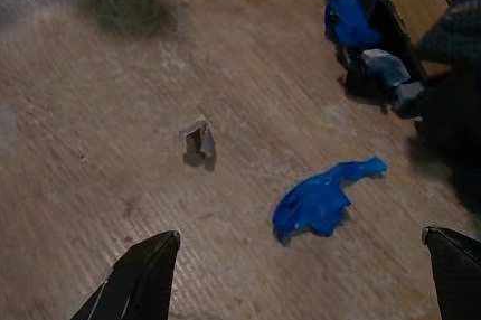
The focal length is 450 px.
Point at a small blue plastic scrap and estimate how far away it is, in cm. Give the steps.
Location: (316, 204)
Edges: (308, 178), (344, 213)
Size in pixels = sqrt((344 - 308)^2 + (213 - 178)^2) = 50 px
Actual size ≈ 2.0 cm
Distance from the camera = focal length * actual size / size in pixels = 450 * 2.0 / 50 = 18.0 cm
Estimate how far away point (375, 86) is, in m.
0.22
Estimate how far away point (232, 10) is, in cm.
24.8
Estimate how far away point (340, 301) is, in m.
0.16
